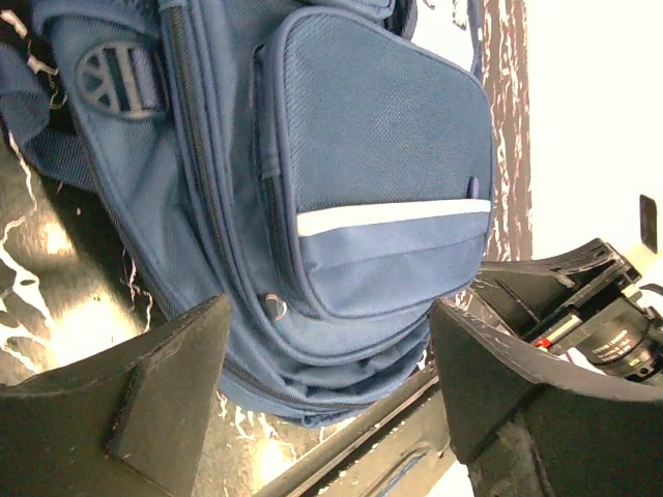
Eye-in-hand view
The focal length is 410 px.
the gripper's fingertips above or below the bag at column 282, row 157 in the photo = below
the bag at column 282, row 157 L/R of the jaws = left
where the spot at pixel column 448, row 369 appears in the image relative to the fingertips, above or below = below
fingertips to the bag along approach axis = 6.4 centimeters
